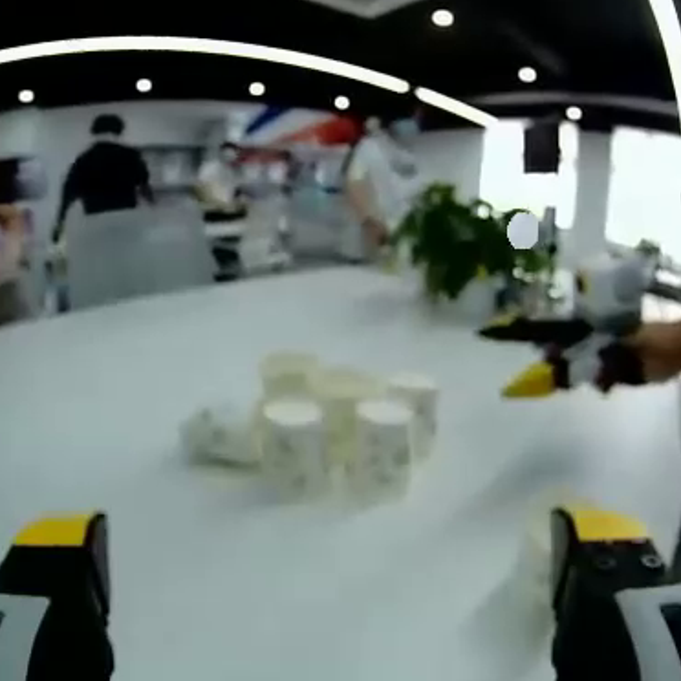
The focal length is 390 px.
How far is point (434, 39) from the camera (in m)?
2.931
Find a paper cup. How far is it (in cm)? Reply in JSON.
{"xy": [293, 458], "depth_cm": 32.6}
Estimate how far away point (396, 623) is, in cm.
22.3
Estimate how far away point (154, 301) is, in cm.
99.0
